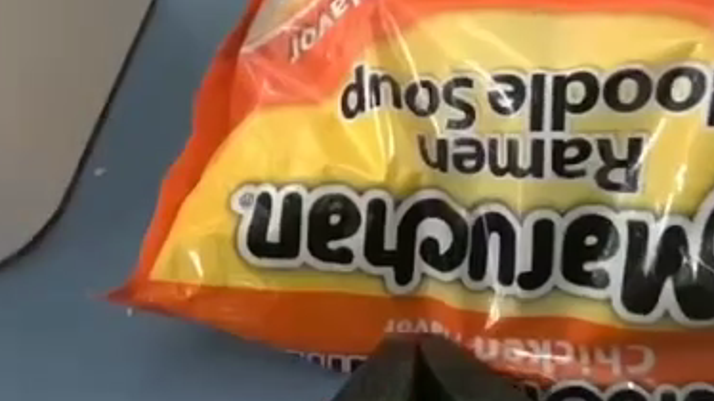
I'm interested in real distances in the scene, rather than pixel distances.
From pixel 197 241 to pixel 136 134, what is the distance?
6.2 cm

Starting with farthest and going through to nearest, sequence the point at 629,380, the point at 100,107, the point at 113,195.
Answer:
the point at 100,107
the point at 113,195
the point at 629,380

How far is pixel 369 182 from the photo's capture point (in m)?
0.095

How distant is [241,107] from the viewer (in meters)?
0.108

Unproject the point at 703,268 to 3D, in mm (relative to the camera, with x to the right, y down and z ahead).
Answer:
(49, 10, 86)

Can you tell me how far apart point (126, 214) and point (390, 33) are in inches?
2.85

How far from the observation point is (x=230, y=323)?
0.323 feet

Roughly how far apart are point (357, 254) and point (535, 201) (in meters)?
0.028

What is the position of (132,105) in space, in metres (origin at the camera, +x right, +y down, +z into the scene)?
(-0.057, -0.024, 0.159)

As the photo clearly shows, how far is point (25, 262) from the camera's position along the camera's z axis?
133 millimetres

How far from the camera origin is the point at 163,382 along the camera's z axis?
0.360ft

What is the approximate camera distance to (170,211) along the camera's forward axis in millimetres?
107

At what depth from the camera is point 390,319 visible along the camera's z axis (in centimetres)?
9.6

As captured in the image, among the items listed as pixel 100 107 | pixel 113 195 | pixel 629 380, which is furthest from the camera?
pixel 100 107

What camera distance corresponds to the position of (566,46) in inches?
3.76

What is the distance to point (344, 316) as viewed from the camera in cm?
9.7

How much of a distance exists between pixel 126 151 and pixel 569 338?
10.9cm

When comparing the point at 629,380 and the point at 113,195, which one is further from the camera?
the point at 113,195

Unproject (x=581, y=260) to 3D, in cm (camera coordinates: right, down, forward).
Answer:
(3.3, 0.9, 9.0)

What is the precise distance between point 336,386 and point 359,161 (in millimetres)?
39

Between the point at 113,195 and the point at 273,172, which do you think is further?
the point at 113,195

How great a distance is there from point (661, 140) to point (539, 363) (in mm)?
37

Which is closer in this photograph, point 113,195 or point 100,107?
point 113,195
